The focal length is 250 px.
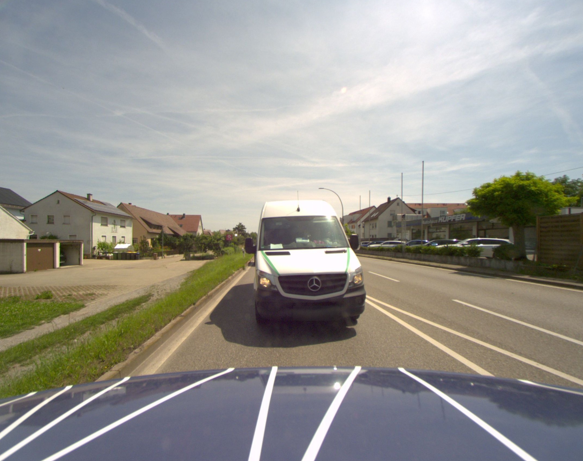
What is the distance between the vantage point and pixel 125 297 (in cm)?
922

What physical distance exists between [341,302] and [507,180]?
39.7ft

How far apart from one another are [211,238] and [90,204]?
791 inches

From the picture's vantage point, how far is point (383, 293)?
7743mm

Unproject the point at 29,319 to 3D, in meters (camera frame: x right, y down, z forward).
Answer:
(-7.07, 2.37, 6.02)

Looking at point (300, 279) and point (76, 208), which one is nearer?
point (300, 279)

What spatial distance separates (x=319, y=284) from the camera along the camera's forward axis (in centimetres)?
385

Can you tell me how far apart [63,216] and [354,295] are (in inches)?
1677

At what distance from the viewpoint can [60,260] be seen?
2004 centimetres

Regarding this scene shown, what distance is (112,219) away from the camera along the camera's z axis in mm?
36646

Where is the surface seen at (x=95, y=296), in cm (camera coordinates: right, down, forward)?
(-790, 267, 924)

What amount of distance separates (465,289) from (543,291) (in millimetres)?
2015

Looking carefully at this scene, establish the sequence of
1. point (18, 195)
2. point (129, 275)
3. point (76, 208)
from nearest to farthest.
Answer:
point (129, 275), point (76, 208), point (18, 195)

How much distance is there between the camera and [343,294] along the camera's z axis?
3854 mm

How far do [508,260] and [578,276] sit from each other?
2.93 meters

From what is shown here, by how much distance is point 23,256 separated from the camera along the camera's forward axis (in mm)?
16912

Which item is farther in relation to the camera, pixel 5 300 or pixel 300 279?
pixel 5 300

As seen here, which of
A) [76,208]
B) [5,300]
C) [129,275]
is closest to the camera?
[5,300]

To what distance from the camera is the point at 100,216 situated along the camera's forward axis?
1337 inches

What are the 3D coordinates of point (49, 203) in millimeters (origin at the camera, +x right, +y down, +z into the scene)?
(-33052, -3646, 31531)

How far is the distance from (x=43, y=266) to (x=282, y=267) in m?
24.9

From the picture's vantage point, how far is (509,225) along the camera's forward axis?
39.1 feet
